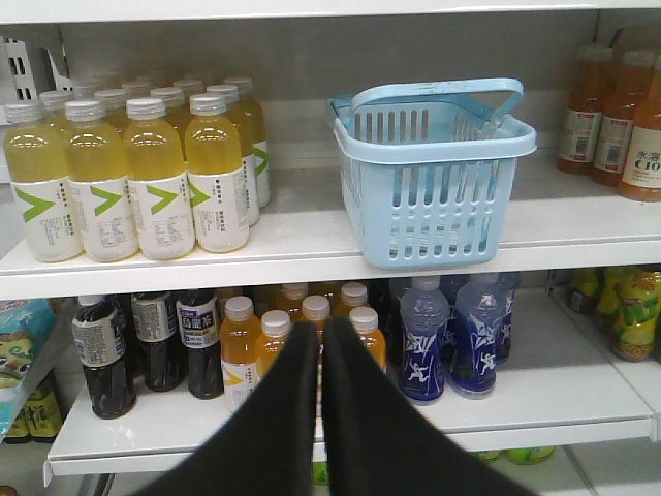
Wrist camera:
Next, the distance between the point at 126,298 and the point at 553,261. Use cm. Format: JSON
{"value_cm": 60.3}
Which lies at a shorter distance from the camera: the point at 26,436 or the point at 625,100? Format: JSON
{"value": "point at 625,100"}
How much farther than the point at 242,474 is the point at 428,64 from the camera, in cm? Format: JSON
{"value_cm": 80.9}
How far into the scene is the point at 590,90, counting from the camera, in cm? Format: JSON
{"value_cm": 80.0}
